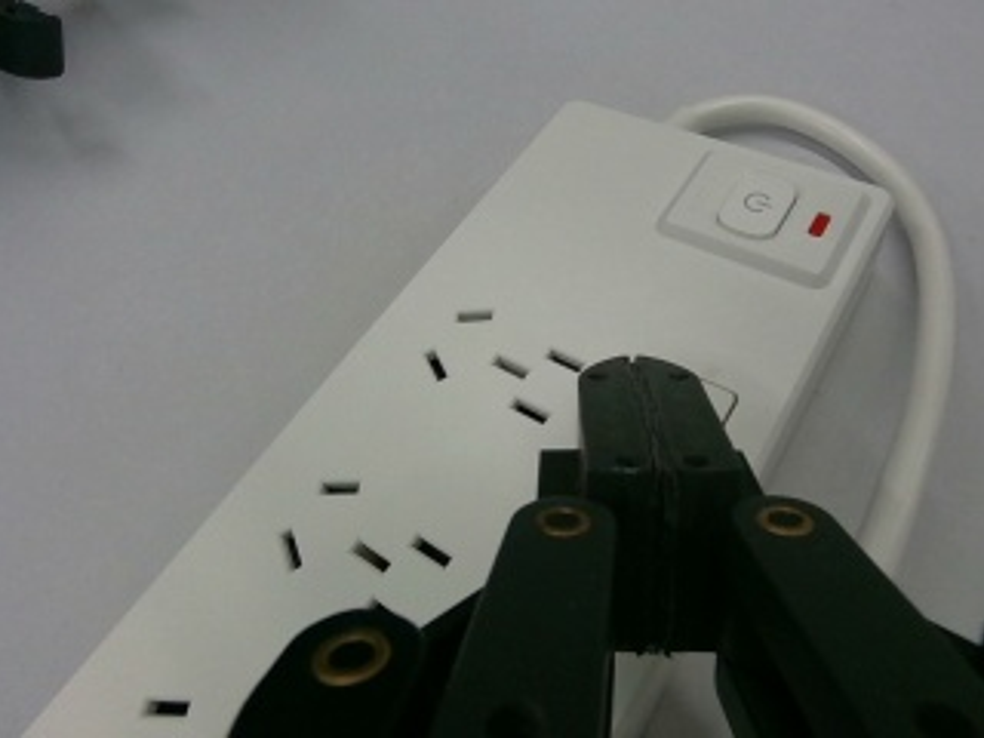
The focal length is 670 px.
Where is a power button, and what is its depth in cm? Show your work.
Pixel: (757, 207)
Edge pixels: (733, 193), (782, 218)
Size in the image = √((782 - 733)² + (218 - 193)²) = 55 px
Physical size ≈ 1.2 cm
Distance = focal length · physical size / size in the image = 670 · 1.2 / 55 = 14.6 cm
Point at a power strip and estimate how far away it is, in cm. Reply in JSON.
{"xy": [662, 244], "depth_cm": 14.5}
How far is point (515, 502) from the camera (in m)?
0.12
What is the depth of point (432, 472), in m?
0.12
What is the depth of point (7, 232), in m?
0.22
